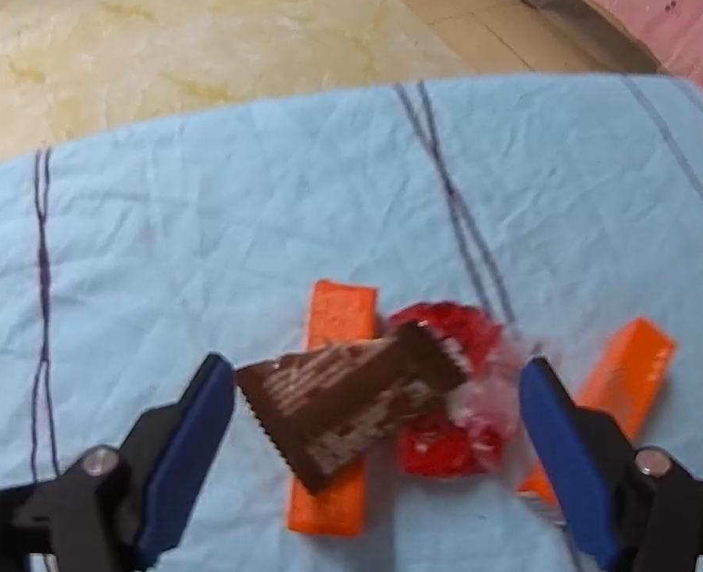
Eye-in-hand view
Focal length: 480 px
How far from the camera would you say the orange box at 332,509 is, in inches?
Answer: 5.8 in
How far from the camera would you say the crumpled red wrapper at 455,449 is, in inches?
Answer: 6.2 in
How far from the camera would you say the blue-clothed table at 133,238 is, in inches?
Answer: 8.1 in
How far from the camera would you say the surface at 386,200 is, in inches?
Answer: 8.7 in
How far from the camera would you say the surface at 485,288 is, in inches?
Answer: 8.2 in
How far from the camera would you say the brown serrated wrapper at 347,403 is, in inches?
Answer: 5.8 in
